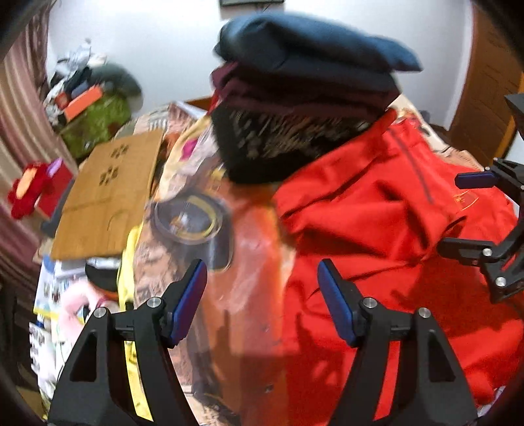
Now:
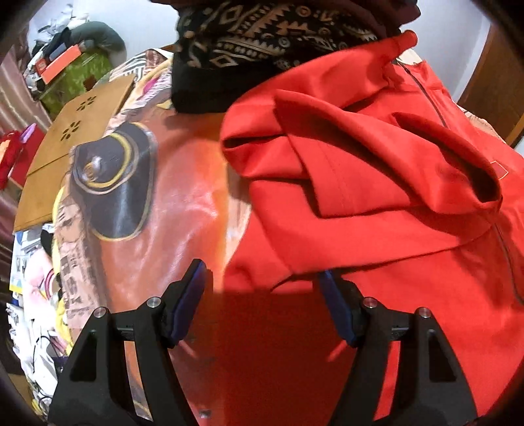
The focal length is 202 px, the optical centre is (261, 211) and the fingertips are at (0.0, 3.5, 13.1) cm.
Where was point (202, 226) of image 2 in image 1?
[266, 263]
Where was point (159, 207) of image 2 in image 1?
[238, 252]
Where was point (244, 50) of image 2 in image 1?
[283, 146]
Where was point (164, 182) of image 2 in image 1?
[239, 236]
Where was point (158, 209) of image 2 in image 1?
[237, 254]
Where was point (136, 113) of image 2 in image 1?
[197, 180]
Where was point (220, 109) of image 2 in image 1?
[266, 180]
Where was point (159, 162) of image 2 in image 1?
[234, 222]
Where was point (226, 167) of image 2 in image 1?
[277, 225]
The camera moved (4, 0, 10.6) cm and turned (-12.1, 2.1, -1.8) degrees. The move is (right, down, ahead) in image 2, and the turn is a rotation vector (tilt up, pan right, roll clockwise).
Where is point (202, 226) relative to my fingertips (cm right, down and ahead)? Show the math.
In image 1: (266, 263)
Lens distortion: small
Corrected for the turn = (266, 263) rotated by (12.1, -2.1, 1.8) degrees = (258, 219)
Shift in x = 258 - 202 = 56 px
Pixels from centre = 258 - 261 = -3 px
Depth = (focal length · move right - pixels from centre · move ahead) / shift = (202 · 4 - (-3) · 10.6) / 56 = (808 - (-31.8)) / 56 = 839.8 / 56 = 15.0 cm
Right of the camera = (x - centre x) · depth / focal length = (202 - 261) · 15.0 / 202 = -4.4 cm
Down from the camera = (y - centre y) · depth / focal length = (226 - 211) · 15.0 / 202 = 1.1 cm
From the fingertips = (right, down, depth) - fingertips = (-4.4, 1.1, 15.0) - (0.0, 3.5, 13.1) = (-4.4, -2.4, 1.9) cm
Would closing now pinch that exact spot? no
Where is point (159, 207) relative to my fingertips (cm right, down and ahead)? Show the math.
In image 1: (238, 252)
Lens distortion: too large to triangulate
Depth ≈ 13.8 cm
Right of the camera ≈ -7.7 cm
Down from the camera ≈ -0.3 cm
From the fingertips = (right, down, depth) - fingertips = (-7.7, -0.3, 13.8) - (0.0, 3.5, 13.1) = (-7.7, -3.8, 0.7) cm
Would closing now pinch that exact spot? no
